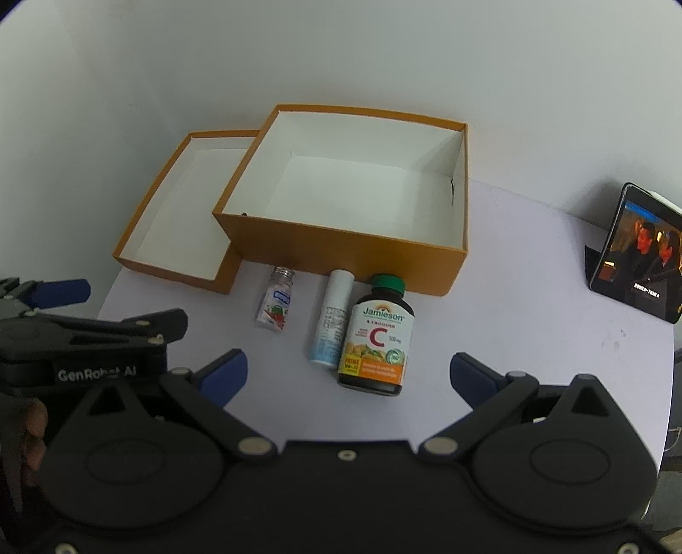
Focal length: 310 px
**Say the depth of the surface at (293, 34). Give it in cm. Spell it out.**
thirty-six centimetres

**Depth reading at the orange box seen at (341, 238), in cm? Spell it out.**
thirty-five centimetres

**Could you check which is nearer to the camera, the table seen at (510, 340) or the surface at (128, 120)?**
the table seen at (510, 340)

